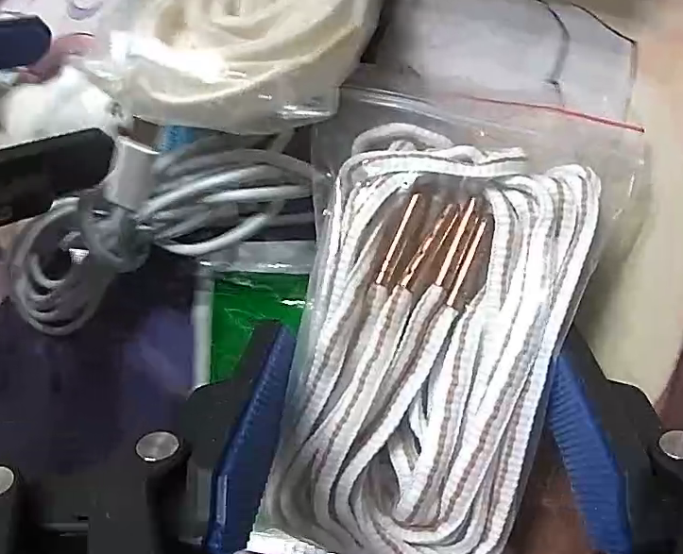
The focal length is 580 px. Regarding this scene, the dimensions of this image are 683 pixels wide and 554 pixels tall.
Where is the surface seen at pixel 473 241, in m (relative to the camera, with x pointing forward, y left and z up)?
(0.116, -0.027, 0.007)

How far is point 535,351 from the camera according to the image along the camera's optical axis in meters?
0.107

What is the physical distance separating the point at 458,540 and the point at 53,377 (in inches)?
5.80

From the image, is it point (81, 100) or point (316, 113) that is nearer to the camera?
point (316, 113)

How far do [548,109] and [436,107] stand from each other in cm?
3.0

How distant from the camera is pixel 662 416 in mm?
120

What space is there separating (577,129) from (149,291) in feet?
0.438

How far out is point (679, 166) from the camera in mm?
127

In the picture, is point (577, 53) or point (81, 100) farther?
point (81, 100)

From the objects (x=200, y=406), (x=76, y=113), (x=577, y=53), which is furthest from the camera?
(x=76, y=113)

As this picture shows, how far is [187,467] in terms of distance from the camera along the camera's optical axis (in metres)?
0.079

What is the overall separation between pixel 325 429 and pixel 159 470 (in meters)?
0.043

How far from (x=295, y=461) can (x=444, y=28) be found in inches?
4.88

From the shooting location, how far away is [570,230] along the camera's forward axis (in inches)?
4.41

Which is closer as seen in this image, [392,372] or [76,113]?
[392,372]

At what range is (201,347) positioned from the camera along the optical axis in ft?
0.529

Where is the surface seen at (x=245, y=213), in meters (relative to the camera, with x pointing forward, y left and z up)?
(0.143, 0.024, 0.015)

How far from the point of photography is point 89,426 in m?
0.176

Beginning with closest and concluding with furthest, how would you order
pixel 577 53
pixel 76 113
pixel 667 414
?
pixel 667 414 → pixel 577 53 → pixel 76 113

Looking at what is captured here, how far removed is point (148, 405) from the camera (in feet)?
0.553

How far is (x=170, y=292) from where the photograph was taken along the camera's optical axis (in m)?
0.172

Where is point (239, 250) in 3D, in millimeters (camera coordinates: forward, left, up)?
(151, 27, 7)

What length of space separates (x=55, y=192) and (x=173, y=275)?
0.147 ft
